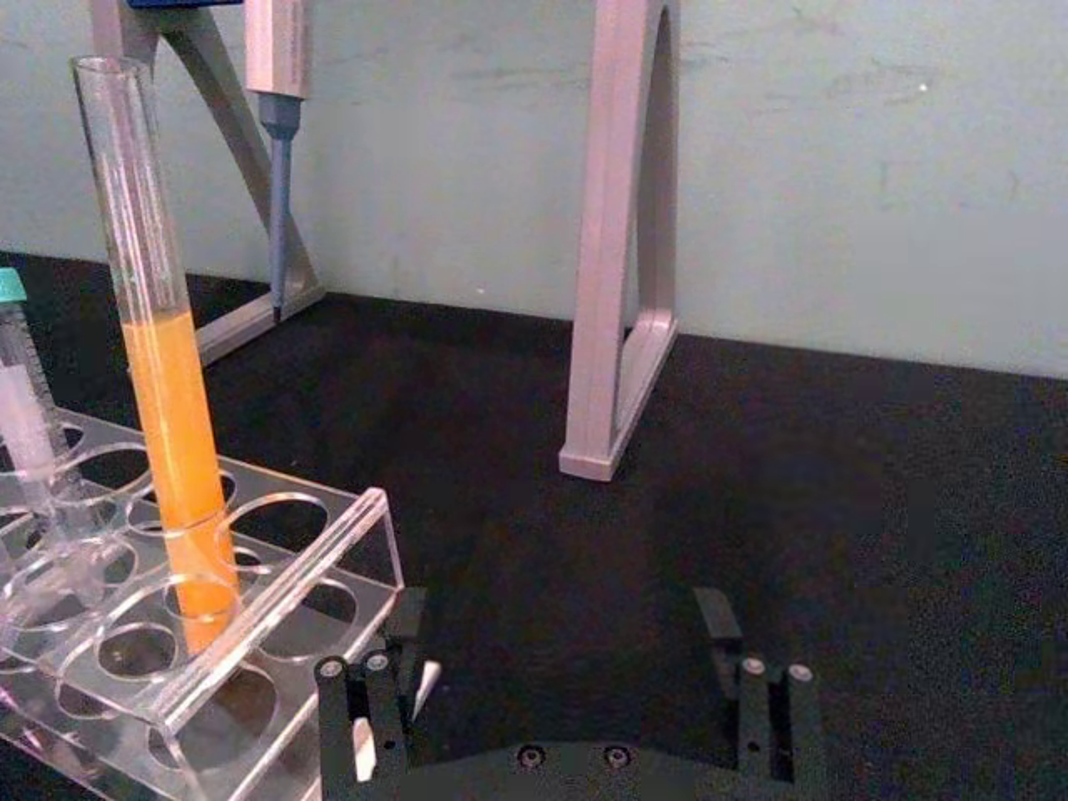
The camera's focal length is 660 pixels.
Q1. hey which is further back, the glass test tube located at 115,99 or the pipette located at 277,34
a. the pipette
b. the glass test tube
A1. a

